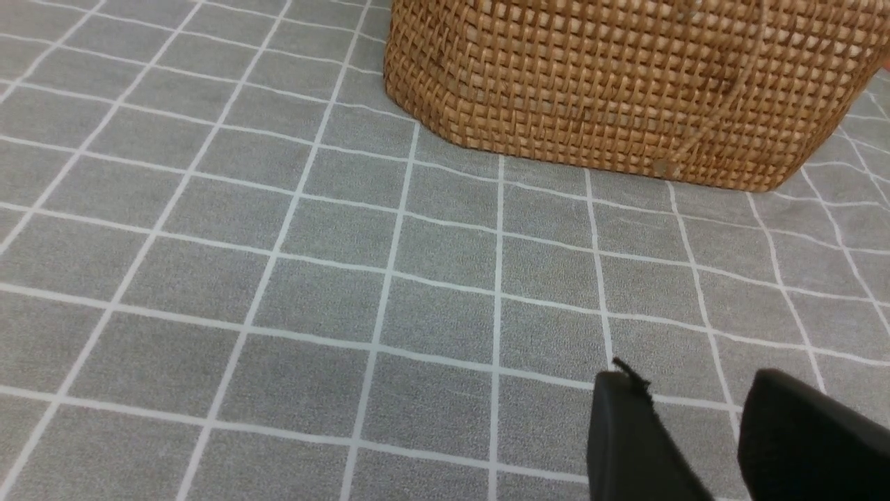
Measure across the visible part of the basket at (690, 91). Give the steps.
Actual size ~ 24.1 cm
Edge pixels: (389, 95), (856, 95)
Size in pixels = 856 - 389 = 467 px
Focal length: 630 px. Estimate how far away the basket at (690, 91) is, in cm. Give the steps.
Distance = focal length * actual size / size in pixels = 630 * 24.1 / 467 = 32.5 cm
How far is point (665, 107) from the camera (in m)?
0.317
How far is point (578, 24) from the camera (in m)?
0.289
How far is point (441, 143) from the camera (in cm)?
33.5
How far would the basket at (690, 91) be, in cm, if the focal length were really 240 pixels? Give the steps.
Distance = focal length * actual size / size in pixels = 240 * 24.1 / 467 = 12.4 cm
